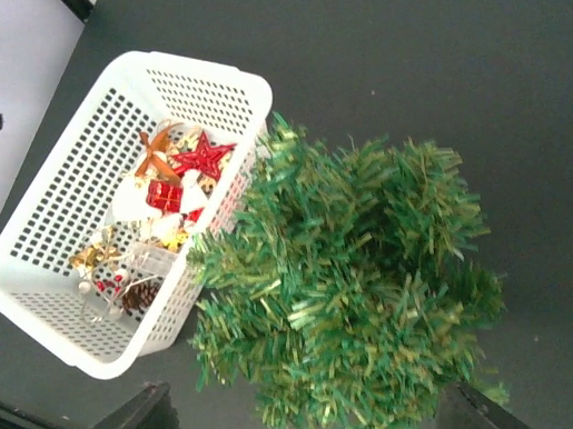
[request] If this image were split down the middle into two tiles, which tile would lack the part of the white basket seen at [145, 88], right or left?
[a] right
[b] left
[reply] [a] right
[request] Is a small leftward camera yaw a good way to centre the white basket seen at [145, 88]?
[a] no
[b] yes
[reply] [b] yes
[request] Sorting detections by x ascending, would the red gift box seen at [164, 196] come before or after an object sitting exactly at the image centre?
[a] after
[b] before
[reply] [b] before
